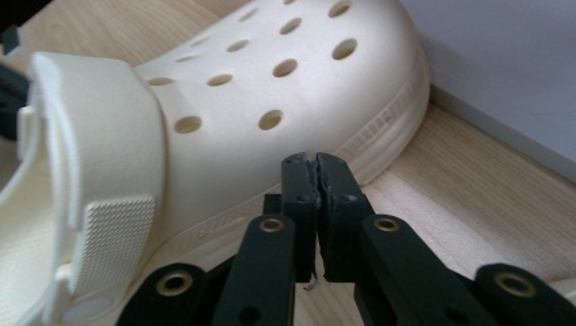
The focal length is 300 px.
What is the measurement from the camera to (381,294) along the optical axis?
63 millimetres

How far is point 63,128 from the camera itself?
8.2cm

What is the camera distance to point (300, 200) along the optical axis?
0.255 ft

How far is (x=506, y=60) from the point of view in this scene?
5.56 inches

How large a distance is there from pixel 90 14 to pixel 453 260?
37.6 cm

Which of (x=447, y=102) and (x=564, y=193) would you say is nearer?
(x=564, y=193)

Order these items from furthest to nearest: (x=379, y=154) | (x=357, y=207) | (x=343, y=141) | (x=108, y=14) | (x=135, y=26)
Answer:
(x=108, y=14), (x=135, y=26), (x=379, y=154), (x=343, y=141), (x=357, y=207)

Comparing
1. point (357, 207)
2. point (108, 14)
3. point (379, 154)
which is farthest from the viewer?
point (108, 14)

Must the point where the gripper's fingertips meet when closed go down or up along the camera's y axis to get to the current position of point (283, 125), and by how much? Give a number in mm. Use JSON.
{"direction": "up", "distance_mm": 19}

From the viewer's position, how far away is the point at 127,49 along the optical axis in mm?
256

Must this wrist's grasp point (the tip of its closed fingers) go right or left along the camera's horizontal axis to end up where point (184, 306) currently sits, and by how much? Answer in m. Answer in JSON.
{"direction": "left", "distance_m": 0.027}

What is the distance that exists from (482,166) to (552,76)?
0.163ft

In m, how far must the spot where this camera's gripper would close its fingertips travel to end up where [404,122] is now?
0.06

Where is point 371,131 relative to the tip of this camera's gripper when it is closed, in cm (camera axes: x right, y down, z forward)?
(2.5, -1.9, 0.5)

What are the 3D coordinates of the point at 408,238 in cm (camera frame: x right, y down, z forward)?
(2.7, 1.7, 6.5)

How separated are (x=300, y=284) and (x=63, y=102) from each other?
11.6cm

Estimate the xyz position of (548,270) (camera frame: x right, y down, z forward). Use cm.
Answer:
(10.1, 4.2, 11.3)

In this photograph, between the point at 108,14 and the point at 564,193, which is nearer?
the point at 564,193

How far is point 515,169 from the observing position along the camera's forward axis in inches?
5.14

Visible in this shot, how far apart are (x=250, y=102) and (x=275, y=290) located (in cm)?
6.5

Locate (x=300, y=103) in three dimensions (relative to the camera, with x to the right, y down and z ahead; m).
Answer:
(0.005, -0.020, 0.103)

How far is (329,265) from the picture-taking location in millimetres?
79

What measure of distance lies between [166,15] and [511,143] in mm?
271

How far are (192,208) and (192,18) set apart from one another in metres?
0.20

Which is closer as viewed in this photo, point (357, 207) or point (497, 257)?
point (357, 207)

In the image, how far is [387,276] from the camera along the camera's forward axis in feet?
0.18

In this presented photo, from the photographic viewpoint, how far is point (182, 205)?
10.9cm
